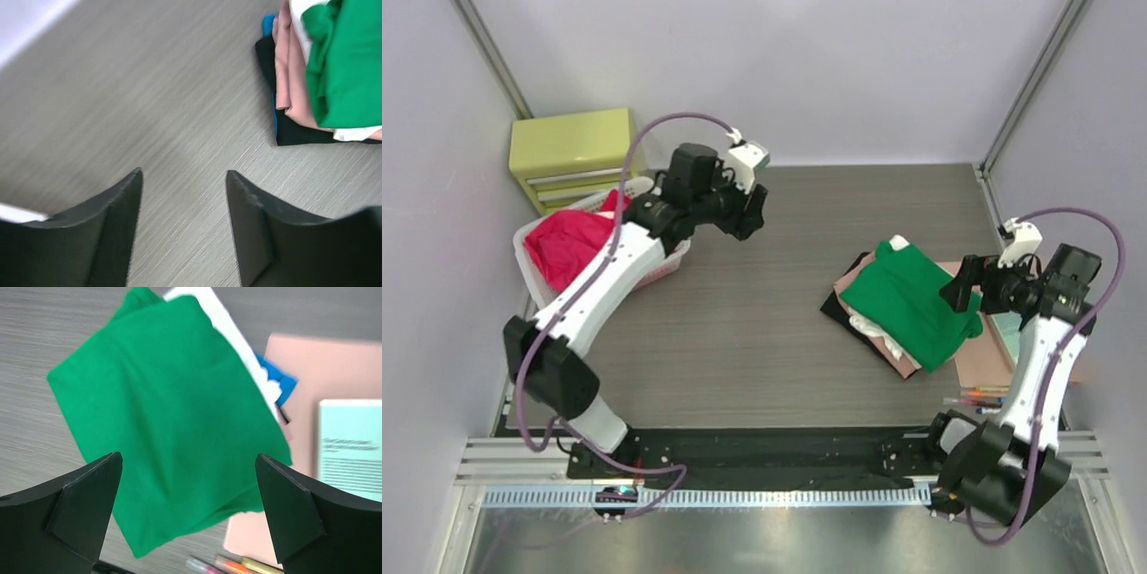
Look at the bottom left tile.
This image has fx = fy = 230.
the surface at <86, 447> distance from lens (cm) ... 25.7
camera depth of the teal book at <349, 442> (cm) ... 26.5
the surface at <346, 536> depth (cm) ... 6.3
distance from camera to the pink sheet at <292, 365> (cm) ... 31.3
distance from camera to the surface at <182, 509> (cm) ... 23.4
